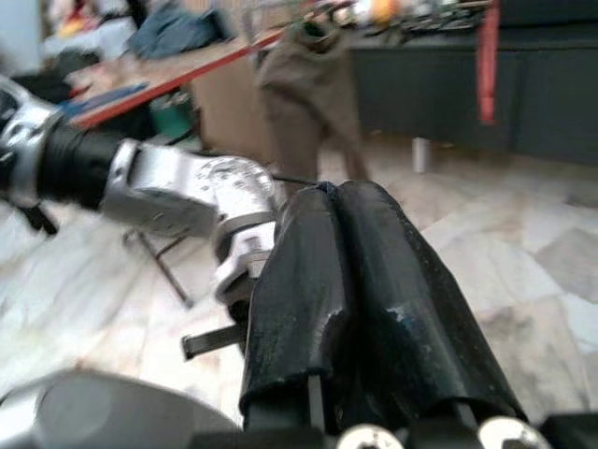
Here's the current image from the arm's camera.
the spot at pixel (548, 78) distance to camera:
94.0 cm
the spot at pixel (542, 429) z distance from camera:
6.3 cm
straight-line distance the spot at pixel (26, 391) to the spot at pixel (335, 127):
85.3 cm
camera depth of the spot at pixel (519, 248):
106.3 cm
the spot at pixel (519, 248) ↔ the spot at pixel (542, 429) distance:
115.5 cm
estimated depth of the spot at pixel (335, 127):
100.1 cm
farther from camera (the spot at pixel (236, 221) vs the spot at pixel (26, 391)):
the spot at pixel (26, 391)
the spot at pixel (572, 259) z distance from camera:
99.7 cm
